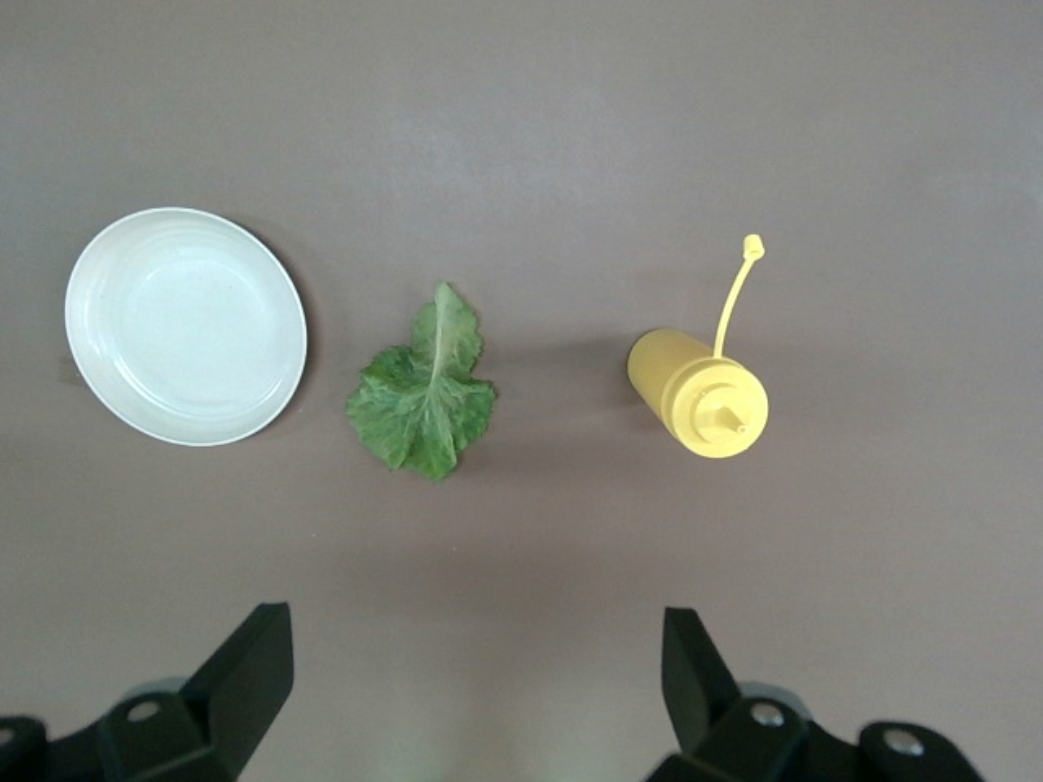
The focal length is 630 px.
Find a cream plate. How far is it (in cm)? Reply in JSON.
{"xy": [186, 333], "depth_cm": 54.1}
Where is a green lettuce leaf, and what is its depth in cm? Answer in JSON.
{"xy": [418, 408], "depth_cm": 55.0}
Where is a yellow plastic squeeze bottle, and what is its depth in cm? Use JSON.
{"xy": [711, 403], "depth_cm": 38.7}
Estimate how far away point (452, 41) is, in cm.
49.4
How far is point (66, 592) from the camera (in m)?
0.602
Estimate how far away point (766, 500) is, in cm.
58.8
